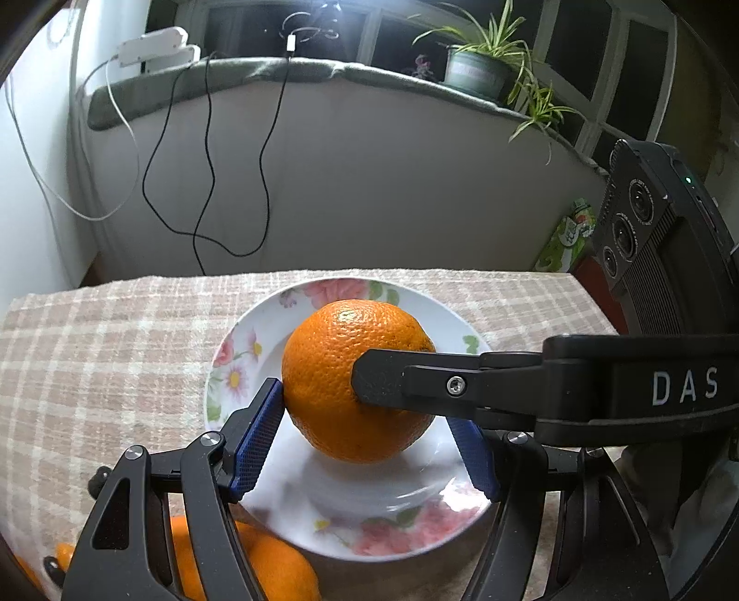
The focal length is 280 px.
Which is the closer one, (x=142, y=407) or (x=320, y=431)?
(x=320, y=431)

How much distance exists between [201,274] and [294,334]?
0.49 metres

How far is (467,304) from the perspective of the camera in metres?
0.27

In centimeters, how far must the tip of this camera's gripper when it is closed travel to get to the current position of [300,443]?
5.5

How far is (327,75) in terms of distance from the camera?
0.32m

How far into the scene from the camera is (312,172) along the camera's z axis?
0.44 metres

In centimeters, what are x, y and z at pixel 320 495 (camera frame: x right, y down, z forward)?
(-2.2, 9.4, 11.9)

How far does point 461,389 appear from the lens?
0.225 ft

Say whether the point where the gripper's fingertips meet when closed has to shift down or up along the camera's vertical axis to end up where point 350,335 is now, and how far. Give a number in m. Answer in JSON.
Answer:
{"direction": "up", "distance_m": 0.024}

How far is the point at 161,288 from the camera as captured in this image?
0.669ft

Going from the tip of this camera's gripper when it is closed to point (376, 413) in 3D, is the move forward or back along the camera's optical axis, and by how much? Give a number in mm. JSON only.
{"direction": "back", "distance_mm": 32}

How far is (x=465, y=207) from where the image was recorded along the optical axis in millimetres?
584

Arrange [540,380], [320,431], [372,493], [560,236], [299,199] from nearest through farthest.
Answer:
[540,380] < [320,431] < [372,493] < [299,199] < [560,236]

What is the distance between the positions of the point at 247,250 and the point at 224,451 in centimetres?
50.3

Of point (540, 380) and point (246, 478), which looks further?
point (246, 478)

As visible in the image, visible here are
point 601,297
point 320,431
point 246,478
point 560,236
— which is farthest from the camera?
point 560,236

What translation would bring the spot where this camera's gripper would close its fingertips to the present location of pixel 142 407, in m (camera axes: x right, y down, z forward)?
(-0.145, 0.030, 0.004)

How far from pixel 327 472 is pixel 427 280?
0.668 ft

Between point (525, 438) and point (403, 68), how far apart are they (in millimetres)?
1297

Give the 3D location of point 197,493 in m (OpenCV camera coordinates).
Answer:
(-0.041, 0.046, 0.049)

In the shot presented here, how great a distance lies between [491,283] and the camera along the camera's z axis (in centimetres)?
30.0

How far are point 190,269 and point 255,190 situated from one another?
207mm

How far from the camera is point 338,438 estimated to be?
10.2 cm

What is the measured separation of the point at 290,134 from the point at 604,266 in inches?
17.27

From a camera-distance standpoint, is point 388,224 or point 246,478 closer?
point 246,478

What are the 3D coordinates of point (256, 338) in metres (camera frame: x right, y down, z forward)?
(-0.065, 0.018, 0.162)

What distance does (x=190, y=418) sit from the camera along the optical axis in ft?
0.47
